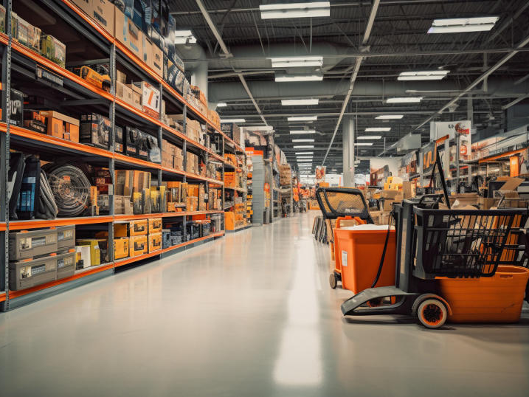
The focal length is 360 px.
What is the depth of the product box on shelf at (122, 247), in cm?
435.9
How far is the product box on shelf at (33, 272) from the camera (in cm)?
283.8
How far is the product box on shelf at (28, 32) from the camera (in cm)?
298.2
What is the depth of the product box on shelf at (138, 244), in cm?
472.3
